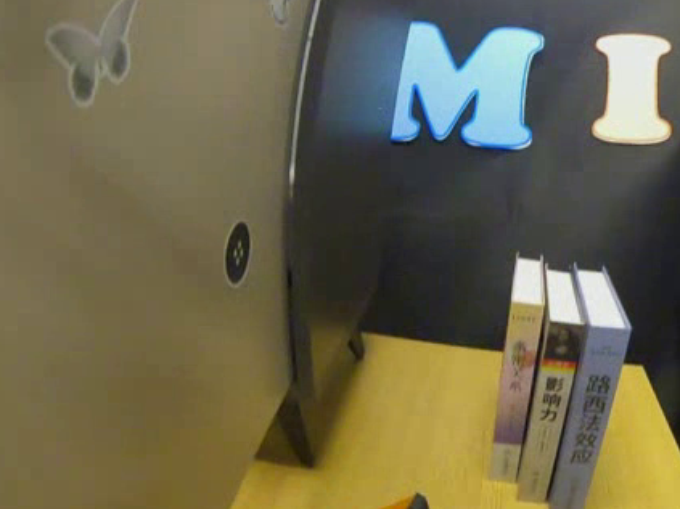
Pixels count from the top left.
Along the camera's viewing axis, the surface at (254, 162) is 0.330 metres out.
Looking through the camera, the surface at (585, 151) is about 0.826 metres away.
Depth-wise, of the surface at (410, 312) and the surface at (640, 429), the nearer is the surface at (640, 429).
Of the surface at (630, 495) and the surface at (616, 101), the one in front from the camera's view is the surface at (630, 495).
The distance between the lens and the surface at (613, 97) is 0.823 metres.
